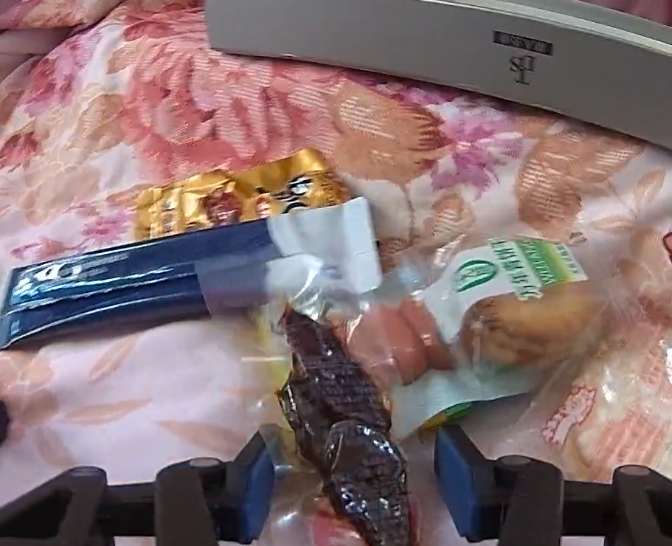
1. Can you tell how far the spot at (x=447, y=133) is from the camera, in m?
0.22 metres, roughly.
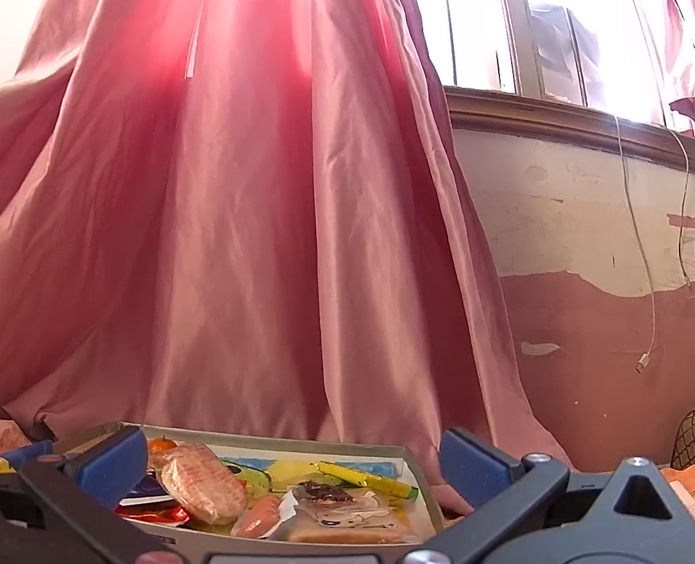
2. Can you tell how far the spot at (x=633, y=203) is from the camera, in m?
0.67 metres, roughly.
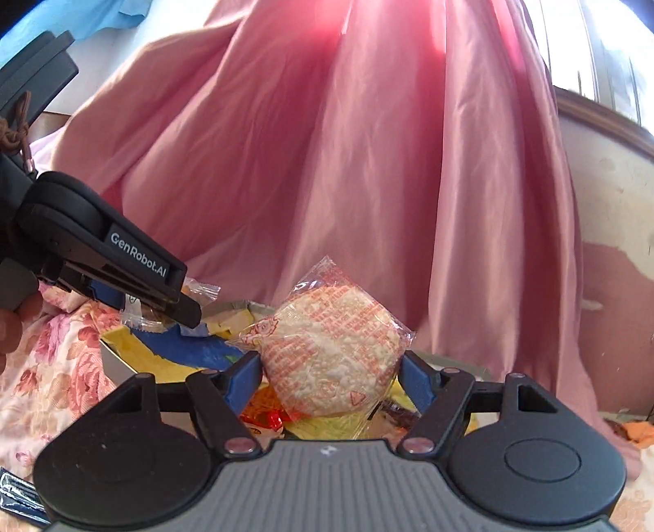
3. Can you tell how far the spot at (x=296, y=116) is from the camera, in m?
0.50 metres, roughly.
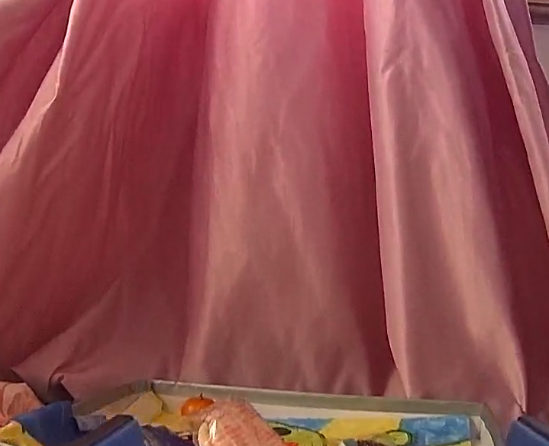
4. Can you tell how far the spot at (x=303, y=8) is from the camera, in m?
0.58 metres, roughly.
